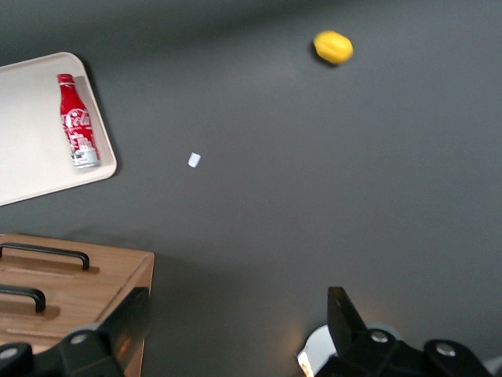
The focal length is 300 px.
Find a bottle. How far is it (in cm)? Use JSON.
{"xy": [75, 119], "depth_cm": 61.2}
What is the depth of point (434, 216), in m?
0.715
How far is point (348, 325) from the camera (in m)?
0.106
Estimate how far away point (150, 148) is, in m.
0.644
